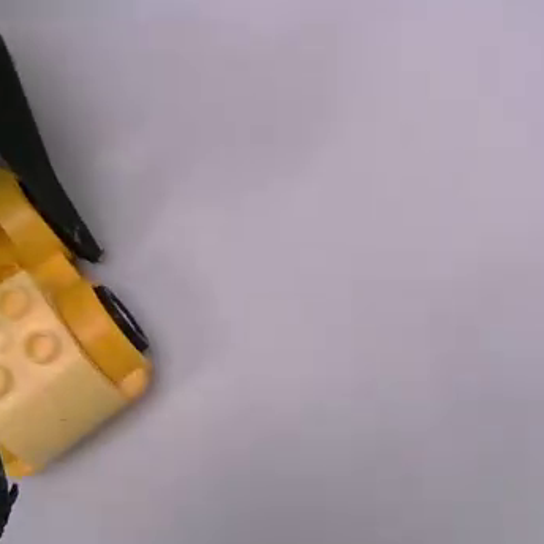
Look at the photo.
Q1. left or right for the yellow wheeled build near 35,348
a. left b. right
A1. a

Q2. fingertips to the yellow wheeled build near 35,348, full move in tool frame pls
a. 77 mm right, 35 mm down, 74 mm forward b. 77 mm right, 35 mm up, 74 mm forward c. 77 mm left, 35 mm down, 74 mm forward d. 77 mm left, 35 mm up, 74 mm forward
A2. c

